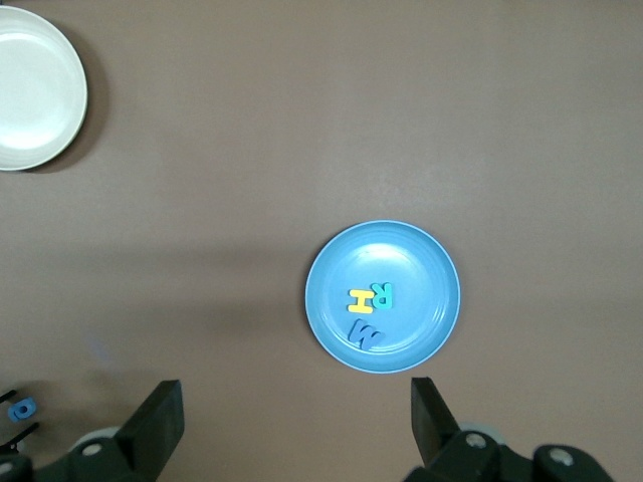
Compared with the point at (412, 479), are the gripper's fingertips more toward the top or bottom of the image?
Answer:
top
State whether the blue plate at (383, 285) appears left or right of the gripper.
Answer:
right
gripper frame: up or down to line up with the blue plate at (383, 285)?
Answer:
down
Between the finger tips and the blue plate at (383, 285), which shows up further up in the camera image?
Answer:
the blue plate at (383, 285)
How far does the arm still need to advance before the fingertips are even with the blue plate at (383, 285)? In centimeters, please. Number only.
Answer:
34.3
